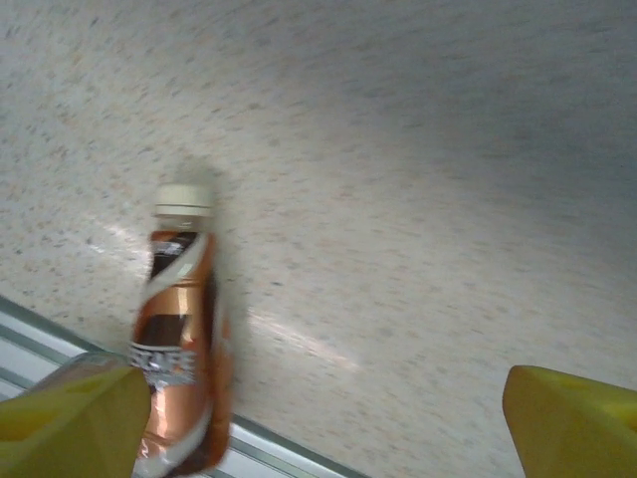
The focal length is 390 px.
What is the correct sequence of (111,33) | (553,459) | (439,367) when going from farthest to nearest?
(439,367)
(111,33)
(553,459)

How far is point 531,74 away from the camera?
8.95 inches

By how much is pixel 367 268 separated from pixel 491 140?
10.8 centimetres

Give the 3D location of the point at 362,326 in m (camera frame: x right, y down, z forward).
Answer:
(0.028, 0.055, 0.257)

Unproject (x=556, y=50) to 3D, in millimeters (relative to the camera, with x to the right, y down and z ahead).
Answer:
(138, -112, 225)

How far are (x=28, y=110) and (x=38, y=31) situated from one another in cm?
4.6

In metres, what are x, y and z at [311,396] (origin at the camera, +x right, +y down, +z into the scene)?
(-0.006, 0.106, 0.267)

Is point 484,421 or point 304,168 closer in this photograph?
point 304,168

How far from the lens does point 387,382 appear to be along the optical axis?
265mm

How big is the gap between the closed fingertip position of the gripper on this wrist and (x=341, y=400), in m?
0.190

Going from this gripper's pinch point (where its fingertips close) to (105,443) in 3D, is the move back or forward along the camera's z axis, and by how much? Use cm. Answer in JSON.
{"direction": "back", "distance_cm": 1.7}

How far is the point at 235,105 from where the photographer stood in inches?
9.17

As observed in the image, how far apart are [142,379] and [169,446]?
0.138 metres

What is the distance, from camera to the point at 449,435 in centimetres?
27.1

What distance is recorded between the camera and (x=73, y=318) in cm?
25.9

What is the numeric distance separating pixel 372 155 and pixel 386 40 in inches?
2.61

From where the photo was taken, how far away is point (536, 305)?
0.253 m

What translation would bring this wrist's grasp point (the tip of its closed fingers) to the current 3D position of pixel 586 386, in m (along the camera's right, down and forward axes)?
(0.052, -0.006, -0.016)

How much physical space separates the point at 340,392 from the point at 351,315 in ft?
0.186

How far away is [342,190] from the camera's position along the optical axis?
0.792 feet

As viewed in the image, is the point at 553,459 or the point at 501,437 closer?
the point at 553,459

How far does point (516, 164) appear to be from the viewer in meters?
0.237

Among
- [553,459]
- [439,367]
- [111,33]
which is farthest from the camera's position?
[439,367]

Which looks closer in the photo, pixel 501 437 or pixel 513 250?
pixel 513 250

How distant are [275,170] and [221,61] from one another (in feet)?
0.232

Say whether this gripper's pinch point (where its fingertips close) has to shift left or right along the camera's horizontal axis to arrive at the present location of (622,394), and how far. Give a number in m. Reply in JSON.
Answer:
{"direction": "right", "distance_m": 0.056}

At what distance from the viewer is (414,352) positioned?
0.854ft
